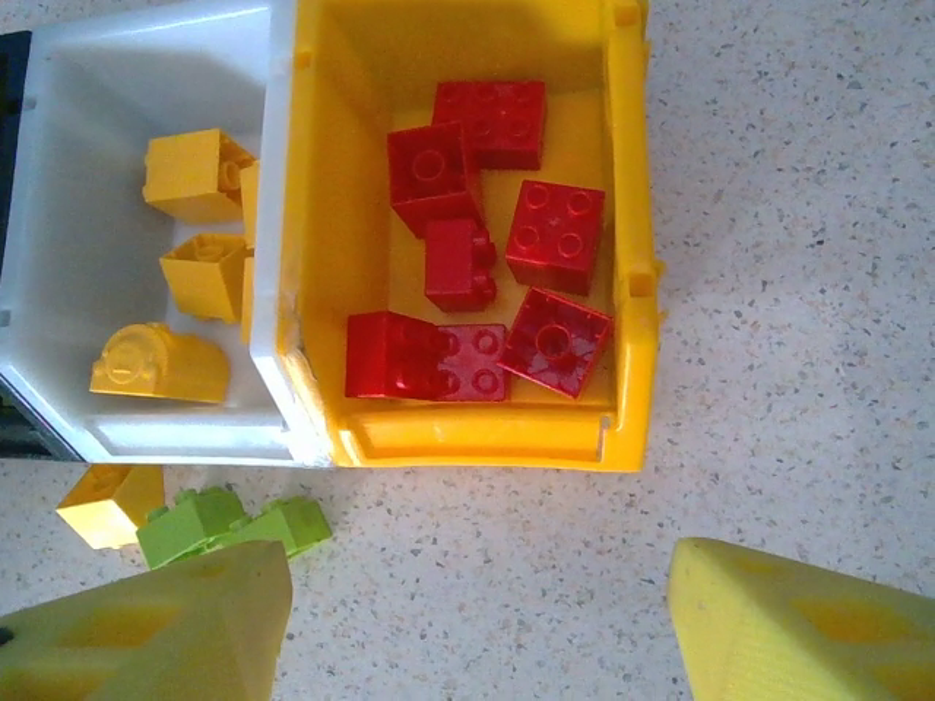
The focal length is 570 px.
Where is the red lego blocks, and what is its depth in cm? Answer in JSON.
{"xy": [557, 234], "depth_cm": 21.1}
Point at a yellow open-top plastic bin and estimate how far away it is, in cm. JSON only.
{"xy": [482, 440], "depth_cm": 21.2}
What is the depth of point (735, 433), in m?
0.228
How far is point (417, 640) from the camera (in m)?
0.244
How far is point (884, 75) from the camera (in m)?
0.234
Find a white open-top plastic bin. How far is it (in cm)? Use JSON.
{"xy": [75, 219], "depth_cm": 23.9}
